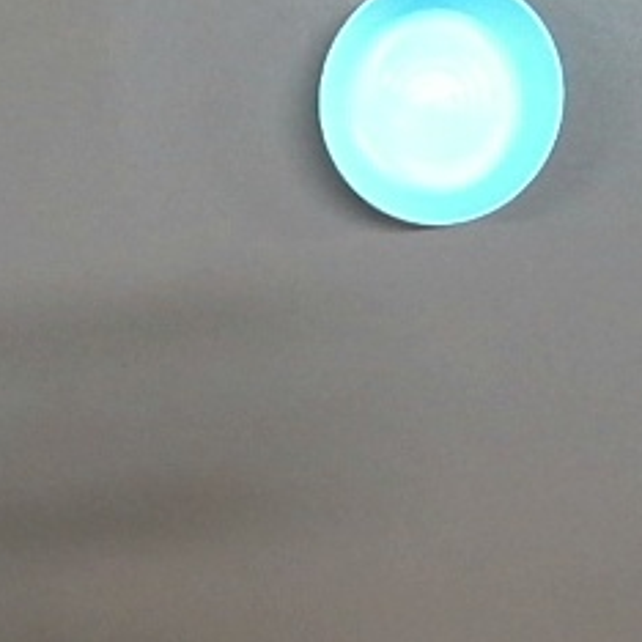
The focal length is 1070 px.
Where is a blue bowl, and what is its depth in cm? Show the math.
Position in the image: (445, 94)
Endpoints: (319, 100), (561, 100)
Span in the image = 561 − 319 = 242 px
Physical span ≈ 12.2 cm
Distance from the camera = focal length × physical span / span in the image = 1070 × 12.2 / 242 = 53.9 cm
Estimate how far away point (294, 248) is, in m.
0.579
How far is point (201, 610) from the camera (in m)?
0.638
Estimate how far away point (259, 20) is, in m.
0.549
